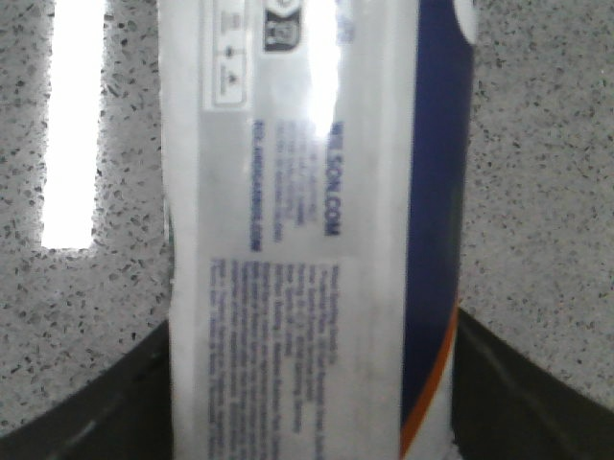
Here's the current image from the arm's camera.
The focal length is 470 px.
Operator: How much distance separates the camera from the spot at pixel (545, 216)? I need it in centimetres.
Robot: The spot at pixel (545, 216) sits about 20.9 centimetres away.
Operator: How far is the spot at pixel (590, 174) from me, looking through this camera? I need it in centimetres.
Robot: The camera is 21.4 centimetres from the spot at pixel (590, 174).
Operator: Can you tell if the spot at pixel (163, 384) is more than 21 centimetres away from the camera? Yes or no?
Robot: no
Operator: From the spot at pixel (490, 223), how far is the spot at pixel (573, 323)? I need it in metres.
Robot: The distance is about 0.064 metres.
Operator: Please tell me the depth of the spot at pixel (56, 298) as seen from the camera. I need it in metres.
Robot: Estimated at 0.160 metres.
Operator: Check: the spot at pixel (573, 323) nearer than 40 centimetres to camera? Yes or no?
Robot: yes
